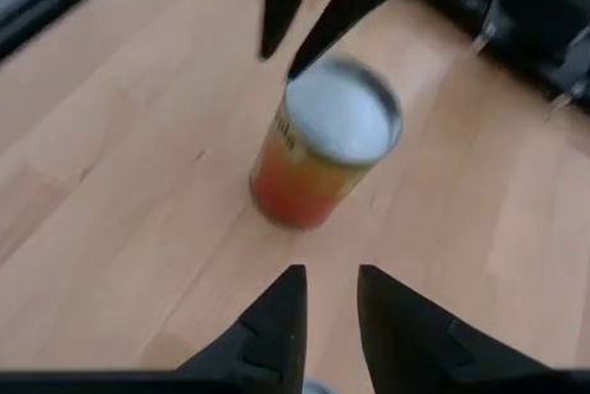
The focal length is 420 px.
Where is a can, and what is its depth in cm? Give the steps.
Position in the image: (335, 131)
Edges: (279, 105), (359, 180)
Size in the image = sqrt((359 - 279)**2 + (180 - 105)**2) = 110 px
Physical size ~ 5.9 cm
Distance from the camera = focal length * physical size / size in the image = 420 * 5.9 / 110 = 22.5 cm
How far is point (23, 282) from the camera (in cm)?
23.4
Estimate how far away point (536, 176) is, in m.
0.389
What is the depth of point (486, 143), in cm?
38.7
